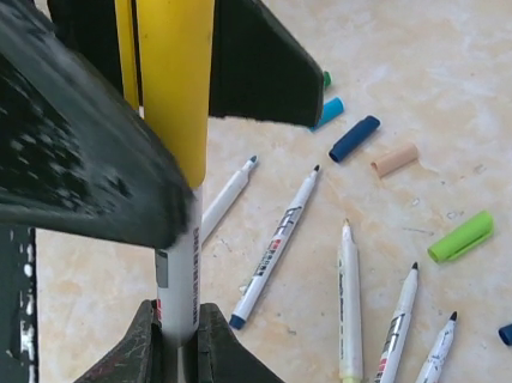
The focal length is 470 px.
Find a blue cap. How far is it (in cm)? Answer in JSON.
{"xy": [365, 127], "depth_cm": 34.1}
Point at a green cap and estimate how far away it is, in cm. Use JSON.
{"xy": [475, 231], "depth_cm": 28.7}
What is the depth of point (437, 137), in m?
0.332
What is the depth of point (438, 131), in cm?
33.3
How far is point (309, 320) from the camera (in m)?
0.304
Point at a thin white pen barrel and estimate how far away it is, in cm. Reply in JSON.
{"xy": [176, 262], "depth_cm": 9.9}
